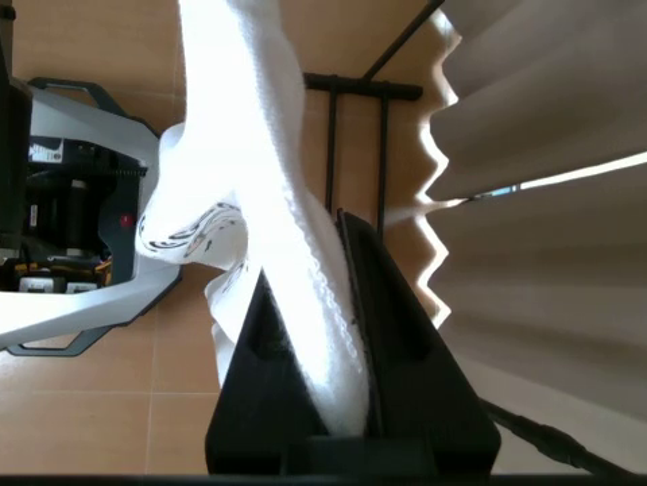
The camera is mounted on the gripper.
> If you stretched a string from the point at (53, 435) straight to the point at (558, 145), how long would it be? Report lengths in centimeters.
141.9cm
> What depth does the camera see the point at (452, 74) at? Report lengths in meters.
1.390m
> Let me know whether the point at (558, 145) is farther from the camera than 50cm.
yes
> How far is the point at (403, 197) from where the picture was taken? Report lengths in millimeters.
1408mm
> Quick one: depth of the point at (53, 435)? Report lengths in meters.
1.114m
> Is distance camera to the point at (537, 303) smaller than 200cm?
yes
